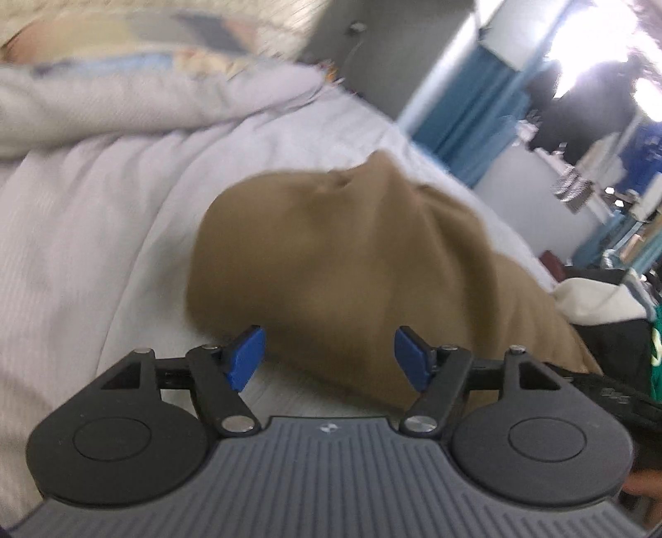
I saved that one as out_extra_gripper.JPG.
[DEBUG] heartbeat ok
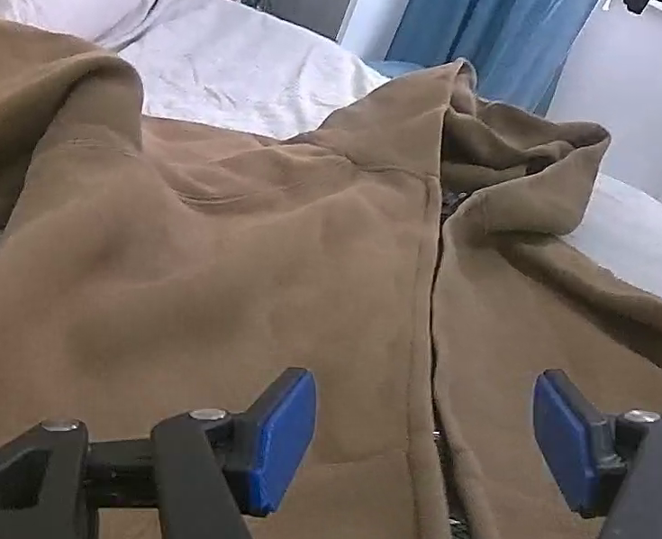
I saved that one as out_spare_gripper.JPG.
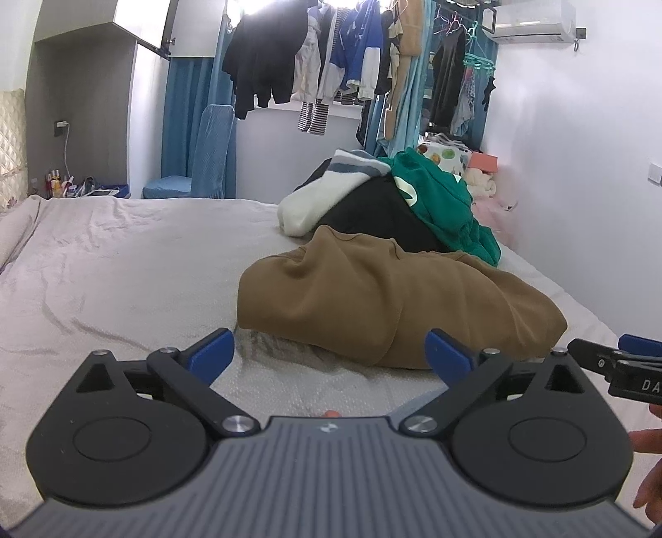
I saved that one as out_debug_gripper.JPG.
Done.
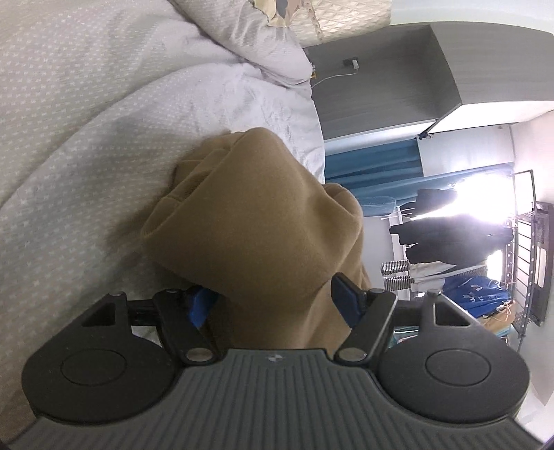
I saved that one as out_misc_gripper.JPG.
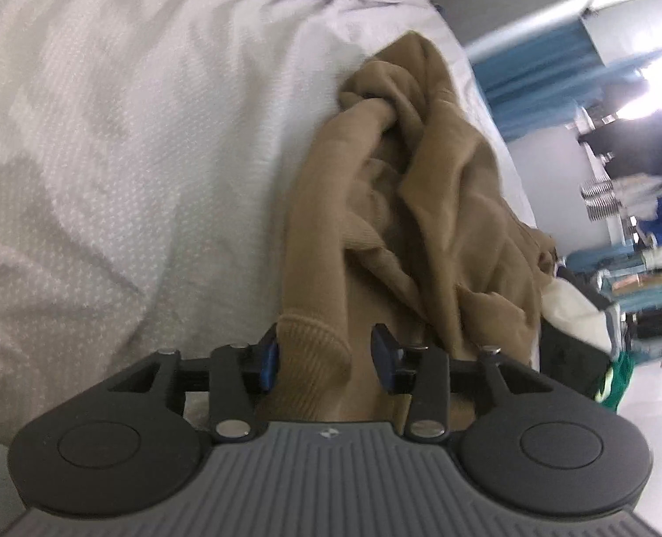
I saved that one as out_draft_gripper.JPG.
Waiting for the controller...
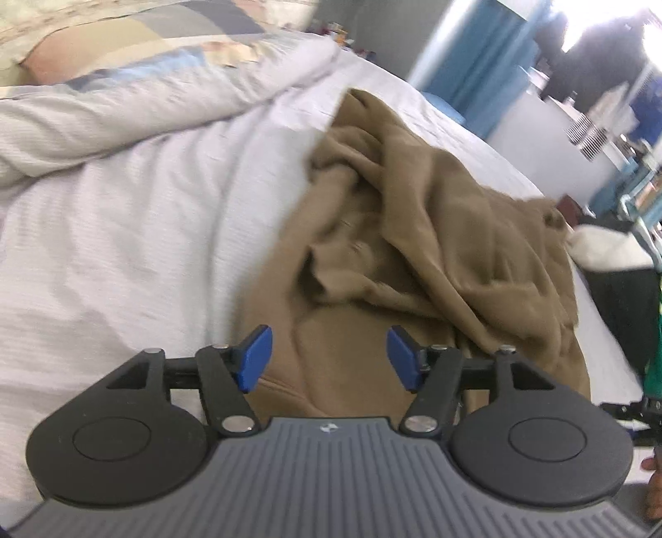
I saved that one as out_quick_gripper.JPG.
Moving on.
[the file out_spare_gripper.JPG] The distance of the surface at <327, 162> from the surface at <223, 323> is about 290 mm.
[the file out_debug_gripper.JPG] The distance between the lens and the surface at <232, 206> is 1004 mm.
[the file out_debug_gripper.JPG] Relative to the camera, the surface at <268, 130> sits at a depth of 2431 mm.
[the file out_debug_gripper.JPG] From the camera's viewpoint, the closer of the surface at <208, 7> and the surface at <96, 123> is the surface at <96, 123>.
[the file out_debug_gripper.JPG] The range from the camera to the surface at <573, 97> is 1260 mm.
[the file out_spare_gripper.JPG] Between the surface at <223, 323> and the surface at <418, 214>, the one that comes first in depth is the surface at <223, 323>.
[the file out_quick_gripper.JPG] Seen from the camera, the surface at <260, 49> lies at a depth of 501 mm.
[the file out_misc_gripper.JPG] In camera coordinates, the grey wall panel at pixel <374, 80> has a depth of 1408 mm.
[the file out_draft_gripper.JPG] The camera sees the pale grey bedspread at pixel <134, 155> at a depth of 178 mm.
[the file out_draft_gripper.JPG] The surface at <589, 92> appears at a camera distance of 1444 mm.
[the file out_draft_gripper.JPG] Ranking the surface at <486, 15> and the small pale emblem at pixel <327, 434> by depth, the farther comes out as the surface at <486, 15>.
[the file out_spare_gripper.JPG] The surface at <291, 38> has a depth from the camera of 941 mm.
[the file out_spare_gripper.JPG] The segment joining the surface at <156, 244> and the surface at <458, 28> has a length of 2169 mm.
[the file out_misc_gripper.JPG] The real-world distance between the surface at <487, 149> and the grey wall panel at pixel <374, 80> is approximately 1503 mm.
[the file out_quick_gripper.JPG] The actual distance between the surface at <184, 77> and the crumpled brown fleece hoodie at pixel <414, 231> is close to 375 mm.
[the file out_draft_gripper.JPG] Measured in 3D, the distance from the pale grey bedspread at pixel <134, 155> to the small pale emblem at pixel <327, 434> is 202 mm.
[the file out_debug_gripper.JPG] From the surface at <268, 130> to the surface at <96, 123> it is 1473 mm.
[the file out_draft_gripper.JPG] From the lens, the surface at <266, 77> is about 261 mm away.
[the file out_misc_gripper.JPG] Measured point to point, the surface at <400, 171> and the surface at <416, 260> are 988 mm apart.
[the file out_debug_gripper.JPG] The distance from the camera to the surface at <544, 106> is 1446 mm.
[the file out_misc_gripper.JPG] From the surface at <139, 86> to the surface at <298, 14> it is 950 mm.
